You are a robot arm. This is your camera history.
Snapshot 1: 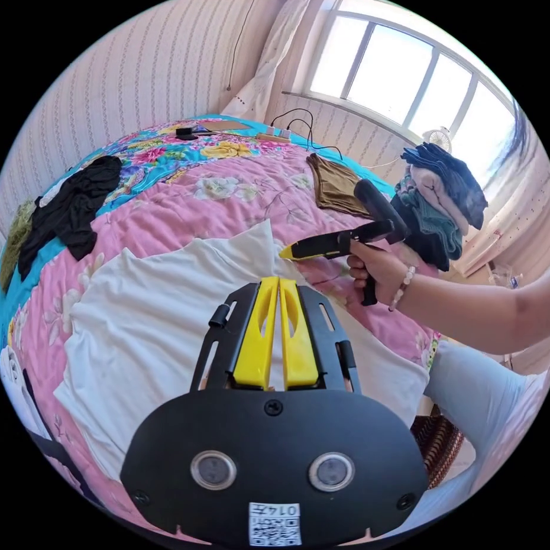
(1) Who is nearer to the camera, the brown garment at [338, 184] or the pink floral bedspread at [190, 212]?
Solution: the pink floral bedspread
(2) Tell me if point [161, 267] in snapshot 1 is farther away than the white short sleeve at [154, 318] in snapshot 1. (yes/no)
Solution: yes
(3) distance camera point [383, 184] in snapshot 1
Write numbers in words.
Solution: thirty-three inches
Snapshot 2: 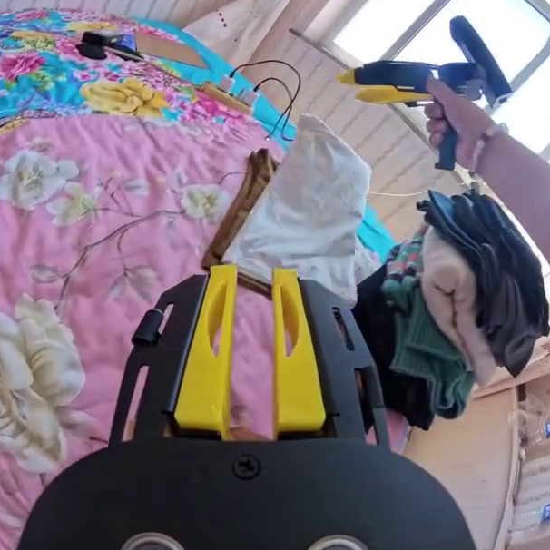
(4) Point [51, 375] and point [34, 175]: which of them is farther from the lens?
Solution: point [34, 175]
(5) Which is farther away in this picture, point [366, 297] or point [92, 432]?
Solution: point [366, 297]
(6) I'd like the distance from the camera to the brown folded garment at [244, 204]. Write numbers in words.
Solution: twenty inches
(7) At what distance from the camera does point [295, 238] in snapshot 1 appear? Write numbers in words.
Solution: sixteen inches
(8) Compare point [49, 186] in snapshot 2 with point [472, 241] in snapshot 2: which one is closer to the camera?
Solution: point [49, 186] in snapshot 2
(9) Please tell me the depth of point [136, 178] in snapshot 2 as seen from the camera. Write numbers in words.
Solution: sixteen inches
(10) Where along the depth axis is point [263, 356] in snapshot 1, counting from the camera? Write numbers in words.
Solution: three inches
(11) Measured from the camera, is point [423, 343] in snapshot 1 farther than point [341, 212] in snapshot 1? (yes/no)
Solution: no
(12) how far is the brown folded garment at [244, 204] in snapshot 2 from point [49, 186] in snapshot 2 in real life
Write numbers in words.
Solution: fifteen inches
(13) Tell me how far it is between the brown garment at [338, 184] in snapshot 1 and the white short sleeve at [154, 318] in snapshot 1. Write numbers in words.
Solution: twenty-eight inches
